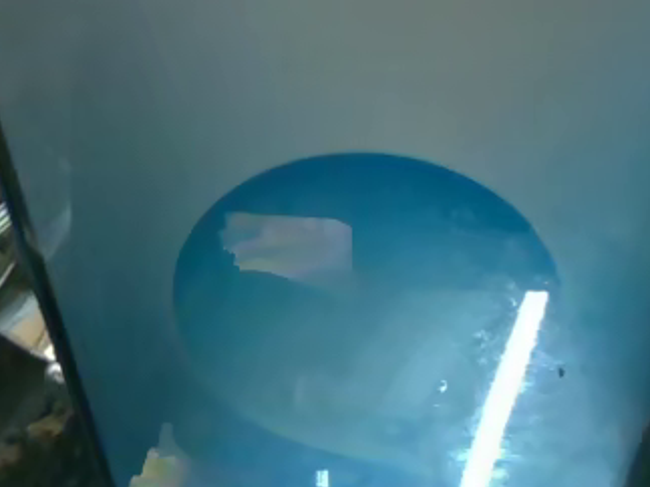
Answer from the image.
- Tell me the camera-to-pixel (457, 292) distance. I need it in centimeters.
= 7.4
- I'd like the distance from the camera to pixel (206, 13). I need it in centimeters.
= 6.1
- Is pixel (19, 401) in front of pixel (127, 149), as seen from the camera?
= No.
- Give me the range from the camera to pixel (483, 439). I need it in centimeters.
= 8.5
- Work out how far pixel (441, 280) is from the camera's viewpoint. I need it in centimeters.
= 7.3
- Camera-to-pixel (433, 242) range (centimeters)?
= 7.1
